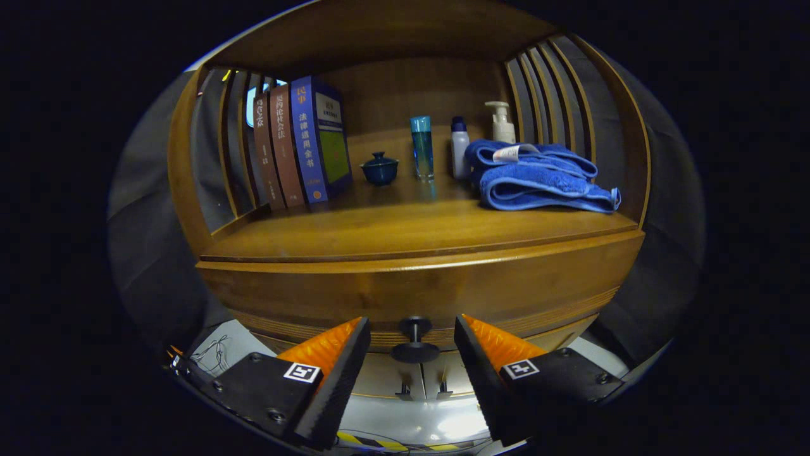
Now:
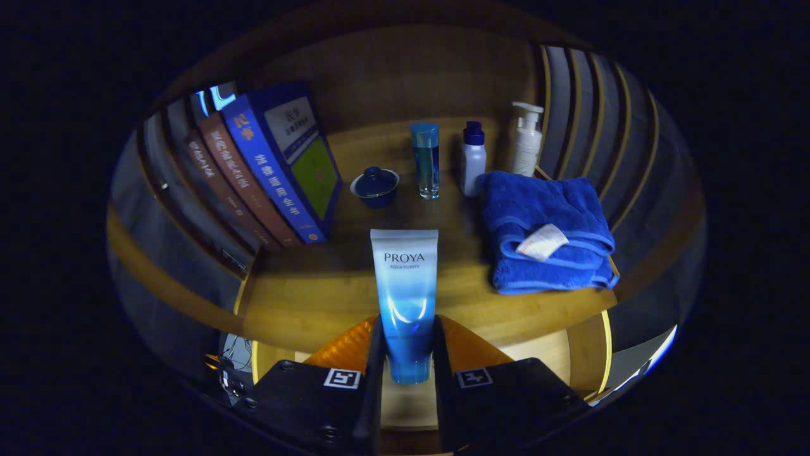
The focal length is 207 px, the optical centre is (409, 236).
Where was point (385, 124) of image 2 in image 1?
[392, 130]
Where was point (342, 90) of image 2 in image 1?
[364, 102]
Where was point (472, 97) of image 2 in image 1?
[458, 111]
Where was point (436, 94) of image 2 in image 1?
[431, 108]
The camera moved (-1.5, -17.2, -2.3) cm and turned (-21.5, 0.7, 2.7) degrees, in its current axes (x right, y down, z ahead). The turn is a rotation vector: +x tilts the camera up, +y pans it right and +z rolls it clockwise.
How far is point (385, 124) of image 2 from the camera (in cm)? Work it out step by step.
In image 1: (392, 130)
Lens distortion: too large to triangulate
Estimated depth: about 28.6 cm
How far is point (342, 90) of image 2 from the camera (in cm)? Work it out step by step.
In image 1: (364, 102)
Lens distortion: too large to triangulate
Estimated depth: about 22.6 cm
